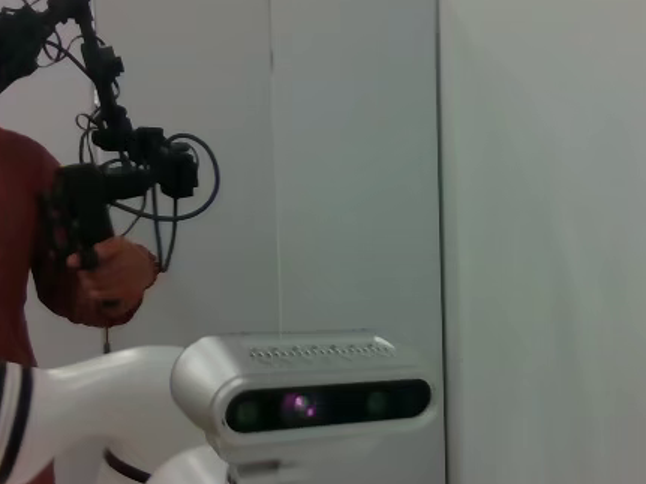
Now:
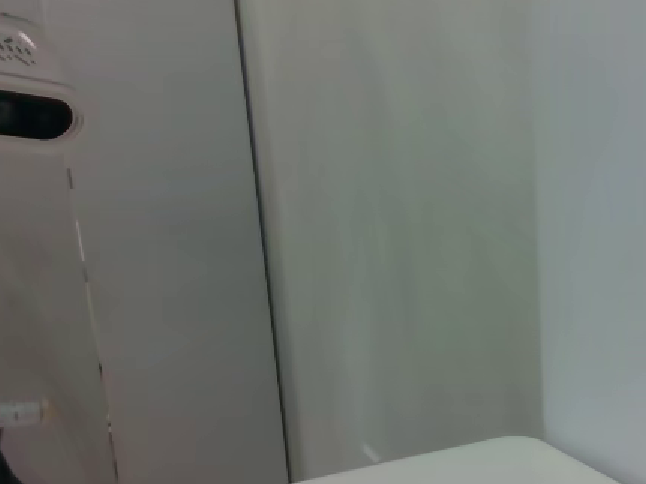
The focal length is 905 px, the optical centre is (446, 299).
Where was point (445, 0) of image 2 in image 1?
[638, 216]
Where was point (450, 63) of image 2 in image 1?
[639, 273]
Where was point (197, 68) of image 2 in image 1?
[401, 246]
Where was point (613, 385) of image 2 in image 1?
out of view
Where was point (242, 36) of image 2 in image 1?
[444, 220]
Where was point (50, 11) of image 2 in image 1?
[283, 195]
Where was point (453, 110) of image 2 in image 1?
[639, 315]
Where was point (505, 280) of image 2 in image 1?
out of view
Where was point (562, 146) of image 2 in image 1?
out of view
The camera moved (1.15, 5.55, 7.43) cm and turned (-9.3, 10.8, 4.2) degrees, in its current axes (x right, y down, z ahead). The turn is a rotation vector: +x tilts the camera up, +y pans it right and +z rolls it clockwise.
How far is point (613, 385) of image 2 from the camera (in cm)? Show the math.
Match in image 1: out of view, so can't triangulate
Estimated depth ≈ 73.2 cm
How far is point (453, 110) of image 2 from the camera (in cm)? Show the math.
Match in image 1: (639, 315)
Lens distortion: small
With the camera's turn undone = (639, 315) rotated by (9.3, -10.8, -4.2) degrees = (462, 160)
Disparity in y = 160 − 110 = 50 px
Pixels from centre = 160 − 299 = -139 px
Depth = (focal length × move down − pixels from centre × move ahead) / disparity = (905 × 5.55 − (-139) × 7.43) / 50 = (5022.75 − (-1032.77)) / 50 = 6055.52 / 50 = 121.1 cm
